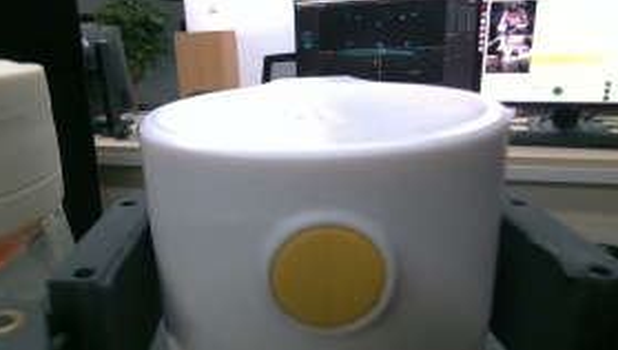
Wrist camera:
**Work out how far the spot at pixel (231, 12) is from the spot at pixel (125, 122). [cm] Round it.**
From the spot at pixel (231, 12) to the spot at pixel (125, 122) it is 197cm.

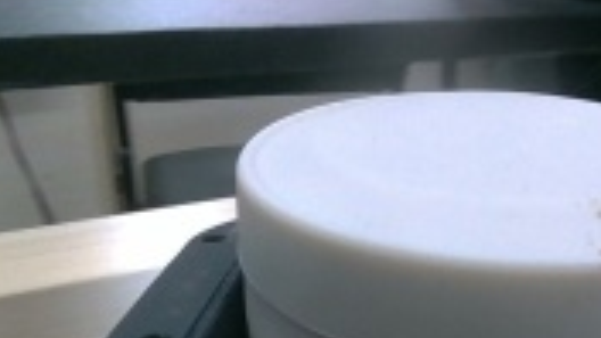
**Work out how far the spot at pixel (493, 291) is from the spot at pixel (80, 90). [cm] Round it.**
From the spot at pixel (493, 291) to the spot at pixel (80, 90) it is 150cm.

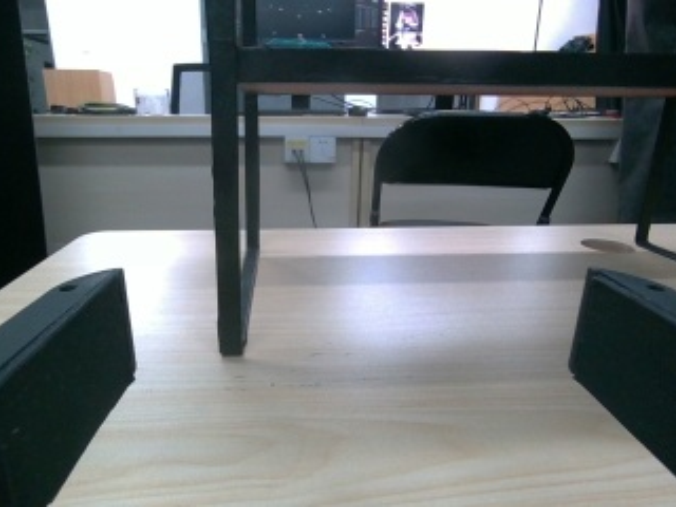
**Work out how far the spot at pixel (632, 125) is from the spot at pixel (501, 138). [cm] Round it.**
From the spot at pixel (632, 125) to the spot at pixel (501, 138) it is 65cm.

